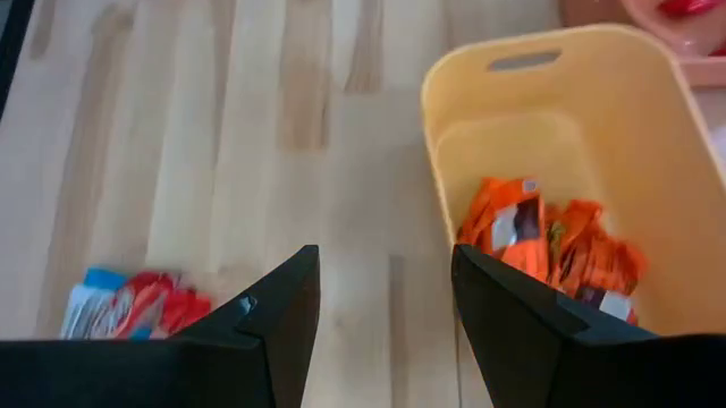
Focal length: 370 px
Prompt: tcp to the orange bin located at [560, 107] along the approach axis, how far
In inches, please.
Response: 7.2

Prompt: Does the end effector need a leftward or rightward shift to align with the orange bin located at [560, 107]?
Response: right

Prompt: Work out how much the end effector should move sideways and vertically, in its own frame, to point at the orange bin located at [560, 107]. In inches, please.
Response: 5.4 to the right and 1.0 up

